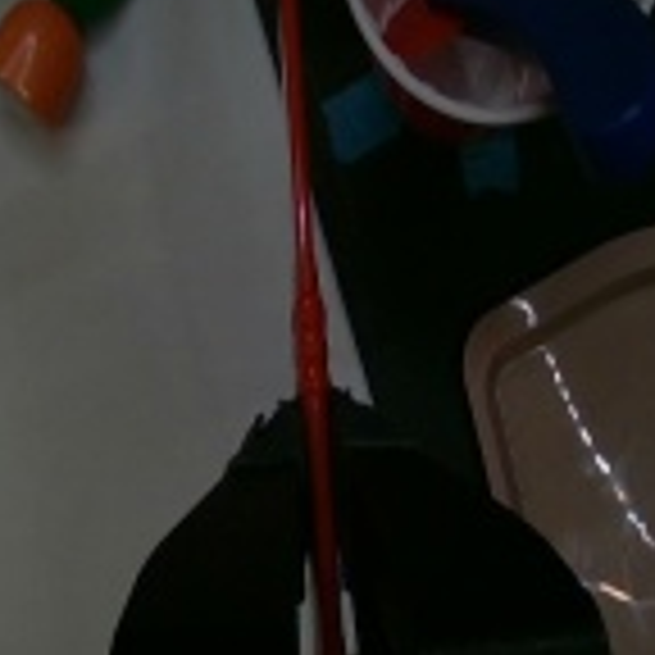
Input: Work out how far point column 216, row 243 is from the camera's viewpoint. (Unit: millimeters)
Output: 345 millimeters.
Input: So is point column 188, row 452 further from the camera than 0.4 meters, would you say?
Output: No.
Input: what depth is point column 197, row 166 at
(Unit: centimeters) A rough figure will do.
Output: 35 centimeters.
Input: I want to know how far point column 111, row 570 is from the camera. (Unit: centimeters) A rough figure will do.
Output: 34 centimeters.
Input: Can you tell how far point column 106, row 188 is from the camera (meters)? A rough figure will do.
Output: 0.35 meters.
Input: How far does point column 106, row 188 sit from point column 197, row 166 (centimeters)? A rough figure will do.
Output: 5 centimeters.
